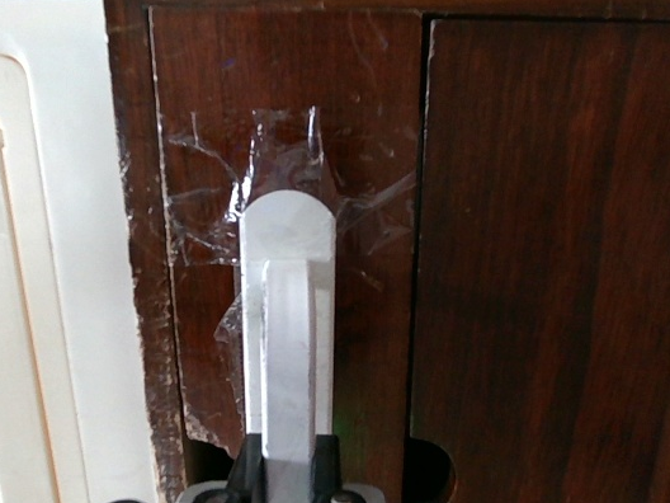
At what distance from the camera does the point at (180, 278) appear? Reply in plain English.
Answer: Looks like 16.2cm.
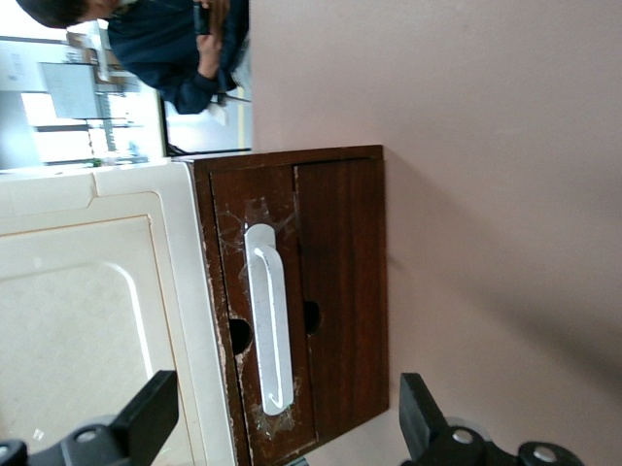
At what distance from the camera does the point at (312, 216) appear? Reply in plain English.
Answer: Looks like 38.5cm.
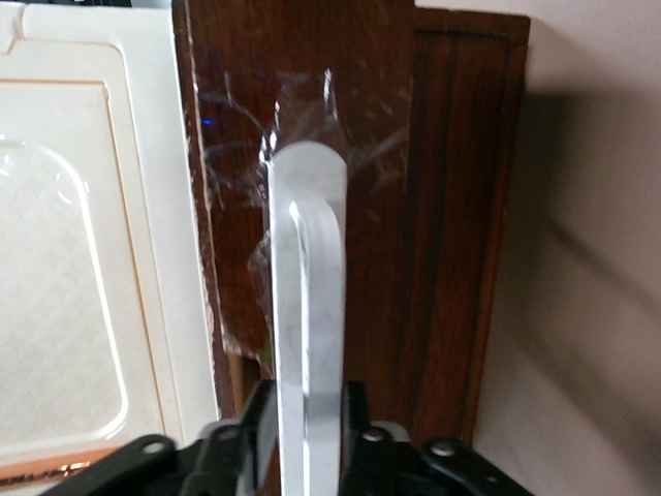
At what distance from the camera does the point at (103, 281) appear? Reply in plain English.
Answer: Looks like 25.2cm.
